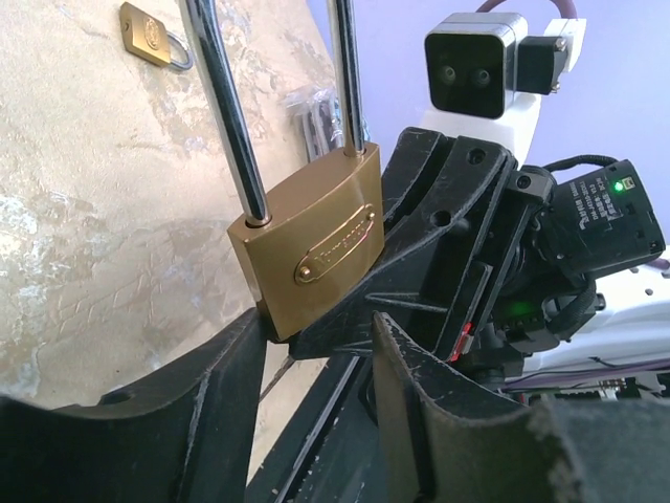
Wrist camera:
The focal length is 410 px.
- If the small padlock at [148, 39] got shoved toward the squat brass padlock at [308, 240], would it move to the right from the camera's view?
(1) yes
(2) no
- (1)
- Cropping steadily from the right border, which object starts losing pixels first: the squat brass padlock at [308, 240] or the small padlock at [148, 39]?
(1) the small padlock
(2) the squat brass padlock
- (2)
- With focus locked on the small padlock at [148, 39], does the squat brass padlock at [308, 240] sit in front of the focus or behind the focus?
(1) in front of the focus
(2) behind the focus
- (1)
